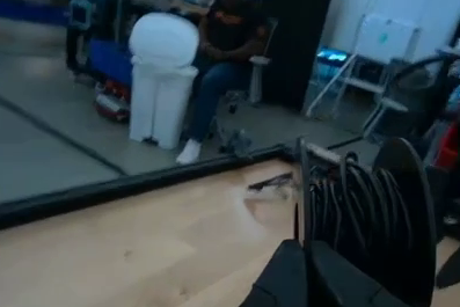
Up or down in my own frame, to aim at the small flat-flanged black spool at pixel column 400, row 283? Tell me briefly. Should be down.
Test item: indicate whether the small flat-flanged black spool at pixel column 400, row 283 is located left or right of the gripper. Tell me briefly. Right, no doubt.
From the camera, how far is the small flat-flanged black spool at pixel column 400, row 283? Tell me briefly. 12.0 centimeters.
